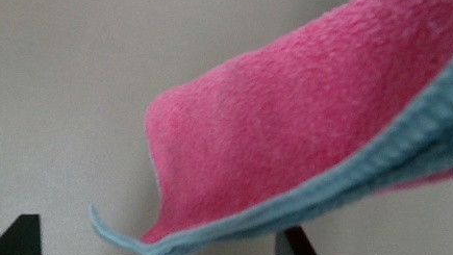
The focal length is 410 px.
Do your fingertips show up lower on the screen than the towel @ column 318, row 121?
Yes
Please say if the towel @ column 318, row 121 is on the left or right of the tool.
Right
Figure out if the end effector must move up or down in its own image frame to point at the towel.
Up
